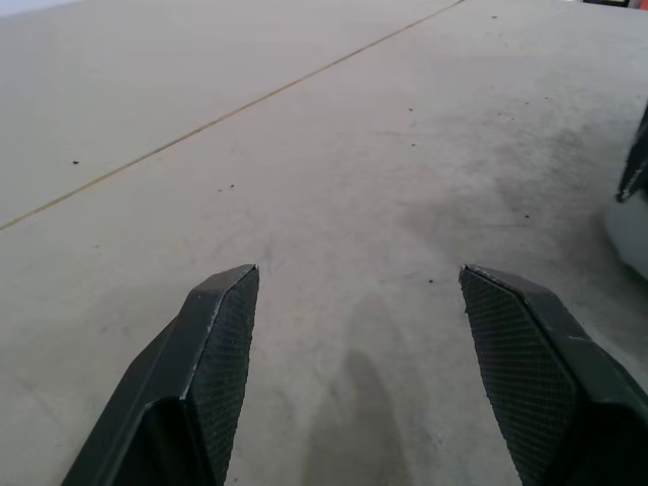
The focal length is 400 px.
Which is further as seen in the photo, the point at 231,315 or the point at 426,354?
the point at 426,354

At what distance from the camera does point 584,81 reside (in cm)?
26.8

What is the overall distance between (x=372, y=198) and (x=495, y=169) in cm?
6.5

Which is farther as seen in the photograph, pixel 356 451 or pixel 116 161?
pixel 116 161

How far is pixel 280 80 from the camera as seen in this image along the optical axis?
27.7 centimetres

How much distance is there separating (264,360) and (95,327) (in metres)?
0.056

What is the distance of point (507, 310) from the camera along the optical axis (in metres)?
0.079

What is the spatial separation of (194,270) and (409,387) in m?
0.082

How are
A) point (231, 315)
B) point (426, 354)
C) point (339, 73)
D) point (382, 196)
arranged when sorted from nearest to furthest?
1. point (231, 315)
2. point (426, 354)
3. point (382, 196)
4. point (339, 73)

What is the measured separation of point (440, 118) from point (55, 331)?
210mm

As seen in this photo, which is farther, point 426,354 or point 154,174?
point 154,174

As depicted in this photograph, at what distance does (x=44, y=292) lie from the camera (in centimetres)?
13.3

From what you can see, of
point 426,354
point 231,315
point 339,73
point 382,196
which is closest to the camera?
point 231,315

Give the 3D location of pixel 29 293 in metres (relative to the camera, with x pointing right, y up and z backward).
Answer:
(-0.098, -0.016, -0.132)

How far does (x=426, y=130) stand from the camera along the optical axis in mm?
218

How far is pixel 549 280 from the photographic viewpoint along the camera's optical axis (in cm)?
13.3

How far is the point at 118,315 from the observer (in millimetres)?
125

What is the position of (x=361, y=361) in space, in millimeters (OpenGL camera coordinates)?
(11, -33, -111)

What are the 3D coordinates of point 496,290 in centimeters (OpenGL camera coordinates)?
(3.7, -1.0, -8.5)

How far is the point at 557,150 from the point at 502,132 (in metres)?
0.029

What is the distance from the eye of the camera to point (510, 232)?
156 millimetres

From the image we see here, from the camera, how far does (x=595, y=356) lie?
0.062 meters

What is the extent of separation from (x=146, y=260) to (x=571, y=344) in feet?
0.433
